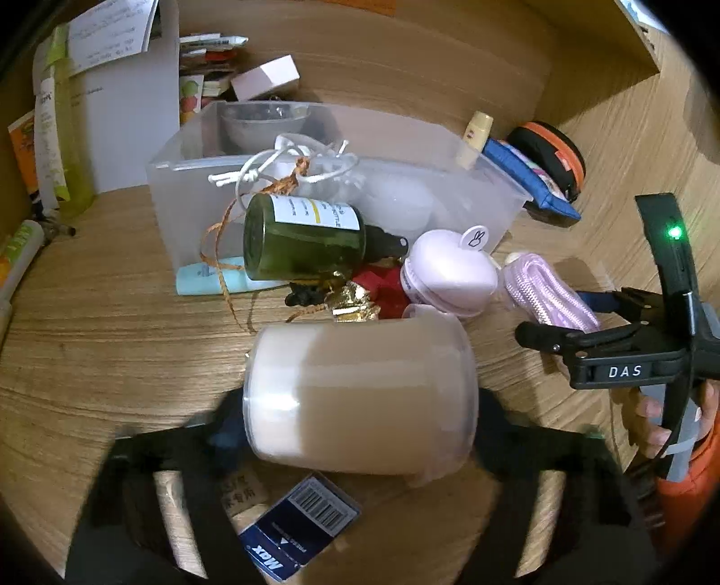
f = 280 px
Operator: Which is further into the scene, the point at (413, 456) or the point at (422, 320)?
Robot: point at (422, 320)
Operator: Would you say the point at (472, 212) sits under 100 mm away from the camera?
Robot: nope
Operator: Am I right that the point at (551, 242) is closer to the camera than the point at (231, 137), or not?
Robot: nope
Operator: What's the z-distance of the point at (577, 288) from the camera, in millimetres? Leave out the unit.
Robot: 247
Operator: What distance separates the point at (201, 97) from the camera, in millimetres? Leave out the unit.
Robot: 188
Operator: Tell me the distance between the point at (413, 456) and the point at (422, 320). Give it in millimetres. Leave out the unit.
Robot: 44
